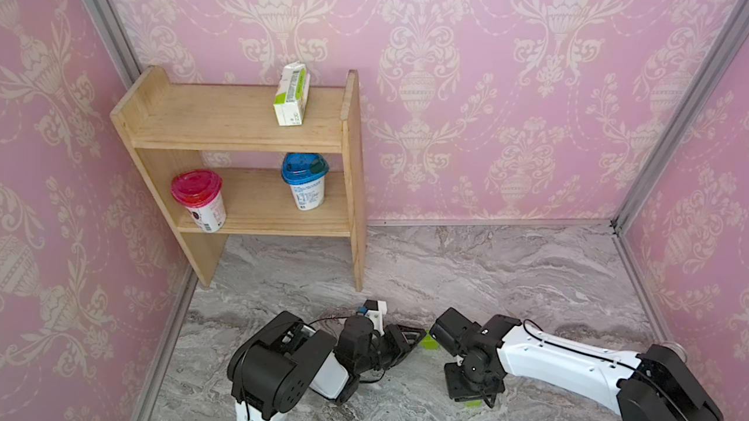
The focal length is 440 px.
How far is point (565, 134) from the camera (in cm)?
104.5
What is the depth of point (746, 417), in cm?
83.5
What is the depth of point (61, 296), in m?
0.738
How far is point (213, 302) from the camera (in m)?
1.067
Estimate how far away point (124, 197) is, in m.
0.908
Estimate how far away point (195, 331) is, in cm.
101.3
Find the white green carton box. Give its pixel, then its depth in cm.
(289, 100), 76.3 cm
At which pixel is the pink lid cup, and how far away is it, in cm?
(199, 190), 84.2 cm
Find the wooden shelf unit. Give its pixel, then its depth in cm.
(216, 161), 110.6 cm
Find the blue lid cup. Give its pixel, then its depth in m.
(304, 172), 0.889 m
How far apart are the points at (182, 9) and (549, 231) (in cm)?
100.9
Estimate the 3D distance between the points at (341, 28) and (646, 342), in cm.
94.9
